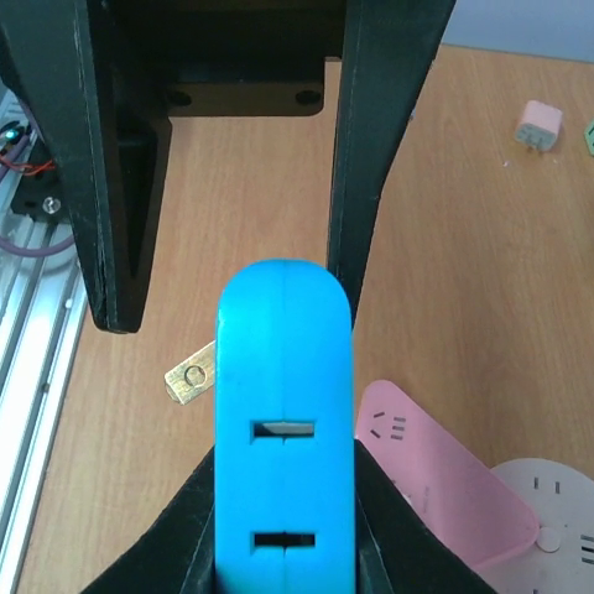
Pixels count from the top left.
Question: Would swinging the camera left bring the pink plug closer to the middle of the image?
Answer: no

Question: If the picture were mirrored top-to-bottom, would the pink plug then sit nearer the bottom edge than the white round socket seen at (566, 526)?
Answer: yes

Question: Suppose a depth-based mist overlay is applied to the picture. Which of the white round socket seen at (566, 526) or the pink plug would be hidden more by the mist?
Answer: the pink plug

Question: If this scene were split into depth-ordered layers for compositing, would the layer for the pink plug sit below the layer for the white round socket seen at (566, 526)?
Answer: yes

Question: Which one, the pink socket seen at (448, 475) or the white round socket seen at (566, 526), is not the leftmost of the two?
Answer: the white round socket

Question: If the photo is rotated 180 degrees, on which side of the white round socket seen at (566, 526) does the pink socket seen at (448, 475) appear, right or left?
Answer: right

